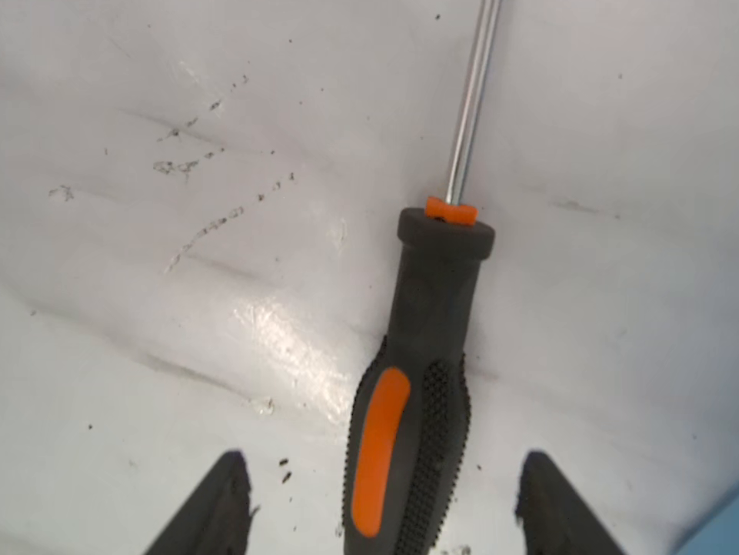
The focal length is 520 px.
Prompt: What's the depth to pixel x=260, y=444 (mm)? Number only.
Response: 175

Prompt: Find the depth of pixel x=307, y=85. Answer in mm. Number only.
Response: 139

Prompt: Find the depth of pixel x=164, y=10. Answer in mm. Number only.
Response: 139

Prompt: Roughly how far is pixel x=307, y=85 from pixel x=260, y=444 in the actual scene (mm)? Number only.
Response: 106

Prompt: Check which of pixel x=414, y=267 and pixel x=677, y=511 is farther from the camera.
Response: pixel x=677, y=511

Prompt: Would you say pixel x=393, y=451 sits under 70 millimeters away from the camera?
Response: No.

